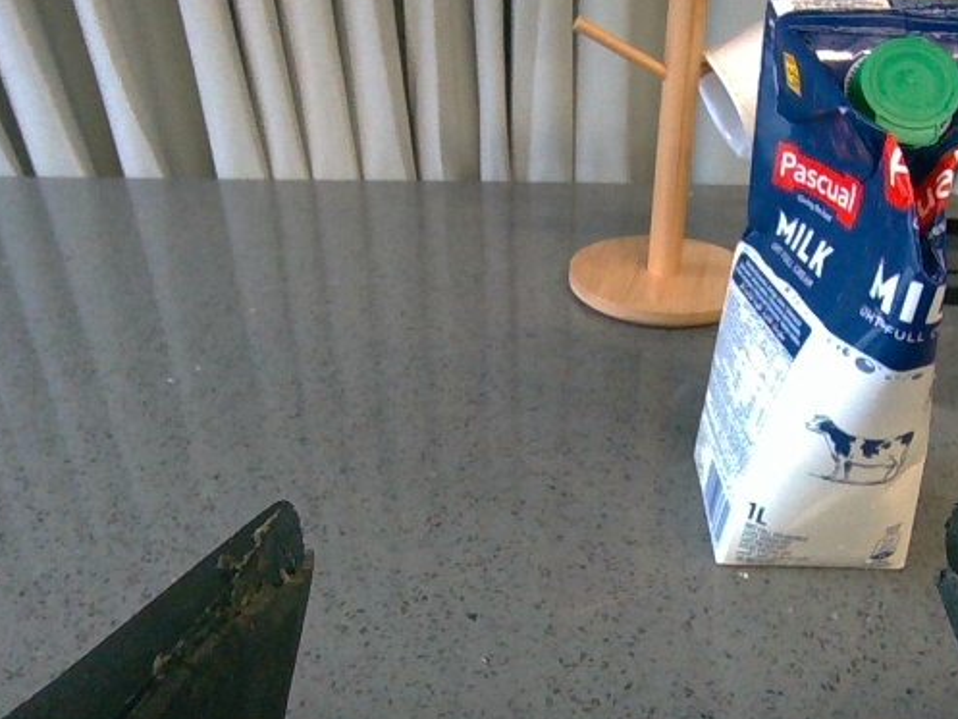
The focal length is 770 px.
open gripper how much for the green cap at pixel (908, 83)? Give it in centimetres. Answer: ~3cm.
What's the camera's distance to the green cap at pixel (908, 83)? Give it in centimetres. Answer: ~22cm.
